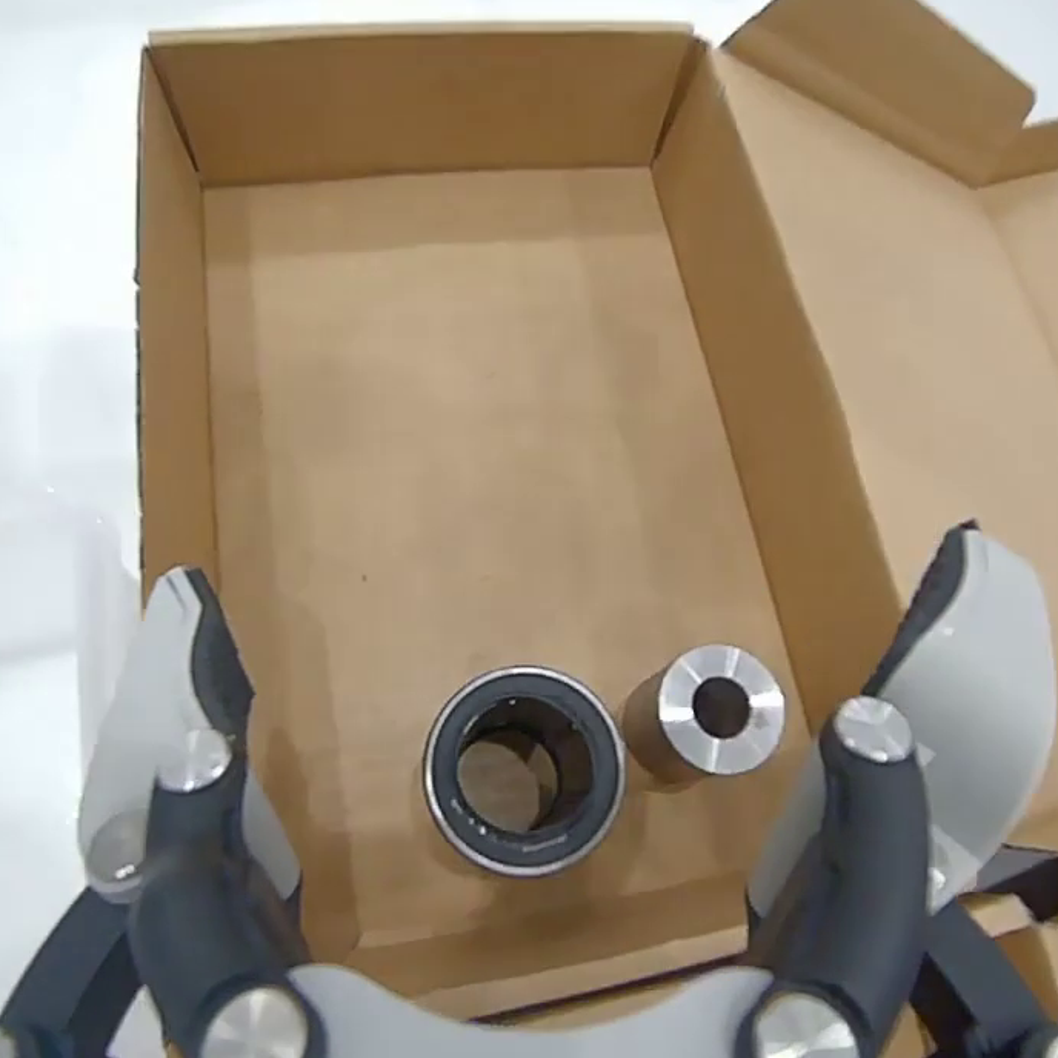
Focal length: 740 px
If the black-rimmed bearing at <537, 721> and the small cylinder at <715, 709> traded places, would the small cylinder at <715, 709> then be on the left or right of the black-rimmed bearing at <537, 721> in the photo?
Left

Suppose a tracker confused the two and placed the black-rimmed bearing at <537, 721> at the small cylinder at <715, 709>'s location. In the image, is its error toward the left or right?
Right

